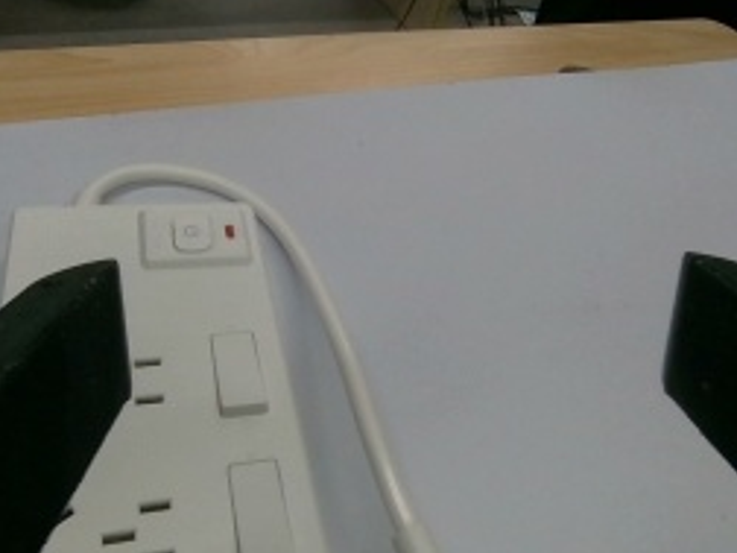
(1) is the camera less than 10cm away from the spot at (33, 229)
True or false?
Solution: false
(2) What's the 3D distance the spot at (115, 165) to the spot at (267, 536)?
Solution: About 18.2cm apart.
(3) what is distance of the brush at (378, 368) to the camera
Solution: I don't see a brush.
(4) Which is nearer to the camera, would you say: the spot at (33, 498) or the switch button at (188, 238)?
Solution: The spot at (33, 498) is in front.
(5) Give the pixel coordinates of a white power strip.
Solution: (179, 411)
